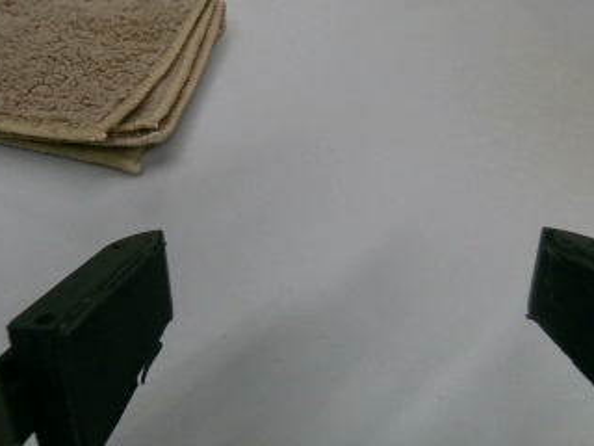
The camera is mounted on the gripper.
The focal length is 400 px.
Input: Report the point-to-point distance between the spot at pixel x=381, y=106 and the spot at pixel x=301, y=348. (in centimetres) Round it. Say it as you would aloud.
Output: Thirteen centimetres.
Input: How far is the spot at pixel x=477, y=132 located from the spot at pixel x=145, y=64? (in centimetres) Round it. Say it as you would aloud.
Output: Sixteen centimetres.
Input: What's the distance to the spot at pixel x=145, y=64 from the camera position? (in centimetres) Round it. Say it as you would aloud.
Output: Nineteen centimetres.
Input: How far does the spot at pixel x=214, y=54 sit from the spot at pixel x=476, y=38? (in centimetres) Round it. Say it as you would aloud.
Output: Sixteen centimetres.
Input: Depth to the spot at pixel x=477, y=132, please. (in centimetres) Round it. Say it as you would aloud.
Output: Twenty centimetres.
